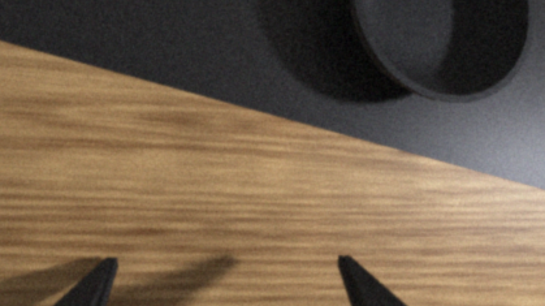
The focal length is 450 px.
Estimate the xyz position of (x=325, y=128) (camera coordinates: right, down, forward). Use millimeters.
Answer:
(22, -11, 191)

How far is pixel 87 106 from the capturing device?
0.520 feet

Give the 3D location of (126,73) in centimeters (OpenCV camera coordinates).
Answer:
(-5.6, -3.0, 16.4)

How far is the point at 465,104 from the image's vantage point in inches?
8.54

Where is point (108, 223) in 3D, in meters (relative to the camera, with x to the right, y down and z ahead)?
(-0.060, 0.026, 0.159)

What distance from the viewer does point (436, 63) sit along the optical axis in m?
0.207

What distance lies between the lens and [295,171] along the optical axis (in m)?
0.186

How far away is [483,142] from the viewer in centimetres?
21.9

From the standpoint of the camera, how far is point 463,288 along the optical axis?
21.1 centimetres

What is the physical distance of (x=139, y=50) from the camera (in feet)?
0.544

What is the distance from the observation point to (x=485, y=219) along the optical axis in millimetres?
217

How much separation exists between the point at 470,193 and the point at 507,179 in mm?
22

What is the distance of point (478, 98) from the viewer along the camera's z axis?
0.191m
